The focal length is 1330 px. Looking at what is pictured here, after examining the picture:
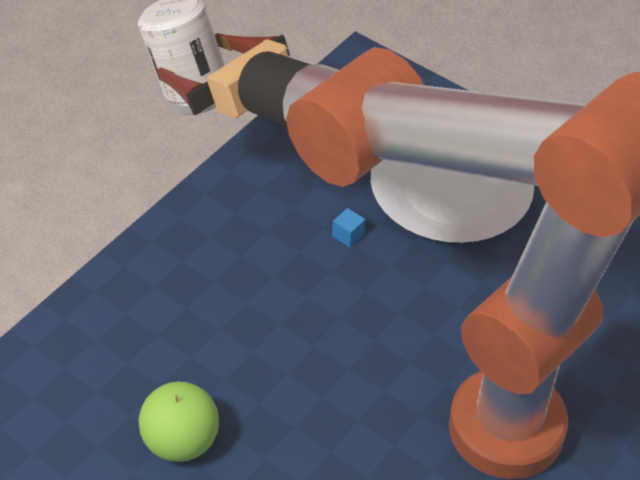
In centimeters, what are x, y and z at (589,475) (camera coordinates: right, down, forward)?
(27.9, 24.4, 137.8)

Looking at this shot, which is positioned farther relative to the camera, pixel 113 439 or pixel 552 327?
pixel 113 439

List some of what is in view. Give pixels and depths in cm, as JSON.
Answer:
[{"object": "cube", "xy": [348, 227], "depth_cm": 155.2}]

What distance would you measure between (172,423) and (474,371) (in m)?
0.345

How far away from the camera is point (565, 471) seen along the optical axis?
138.0cm

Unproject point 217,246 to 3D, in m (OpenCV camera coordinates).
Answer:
(-0.120, 0.008, 1.564)

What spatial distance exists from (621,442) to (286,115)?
0.500 metres

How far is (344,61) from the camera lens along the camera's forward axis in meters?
1.776

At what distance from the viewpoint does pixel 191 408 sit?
1.332m

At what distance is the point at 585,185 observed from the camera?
1.021 m

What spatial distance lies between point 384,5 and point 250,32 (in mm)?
333

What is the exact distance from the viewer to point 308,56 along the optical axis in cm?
305.2

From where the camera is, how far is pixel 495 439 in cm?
136.2

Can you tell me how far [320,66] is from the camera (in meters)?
1.279

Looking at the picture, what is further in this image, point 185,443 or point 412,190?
point 412,190

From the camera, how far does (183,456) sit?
1.339 metres

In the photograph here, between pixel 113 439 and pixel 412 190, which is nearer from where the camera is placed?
pixel 113 439

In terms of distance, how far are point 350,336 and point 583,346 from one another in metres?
0.260
